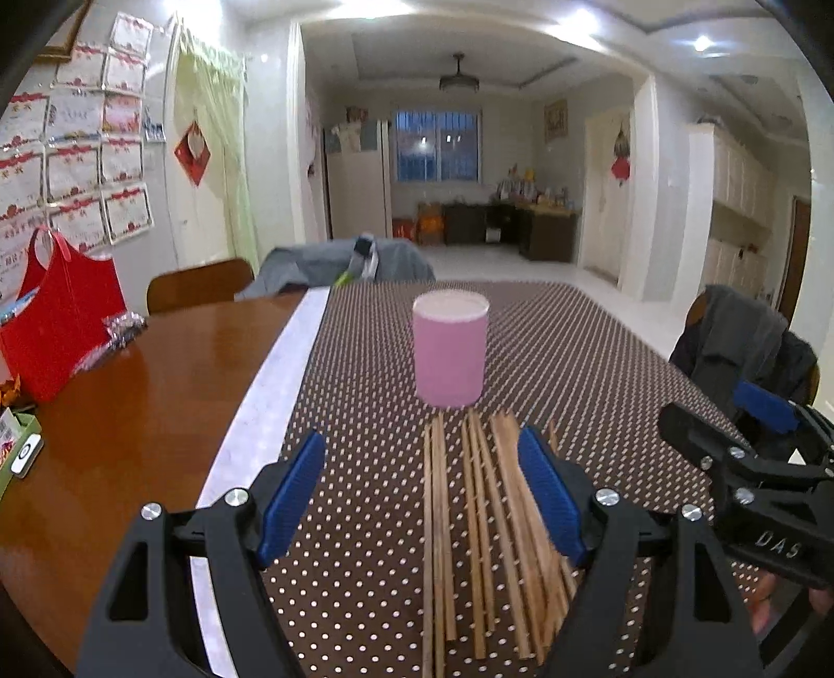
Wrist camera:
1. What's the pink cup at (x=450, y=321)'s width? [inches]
2.9 inches
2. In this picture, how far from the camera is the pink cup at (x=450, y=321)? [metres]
0.295 metres
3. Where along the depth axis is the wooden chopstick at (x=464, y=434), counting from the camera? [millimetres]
304 millimetres
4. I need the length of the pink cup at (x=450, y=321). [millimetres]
128 millimetres
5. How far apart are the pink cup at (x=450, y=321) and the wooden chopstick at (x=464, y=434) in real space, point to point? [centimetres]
11.0 centimetres
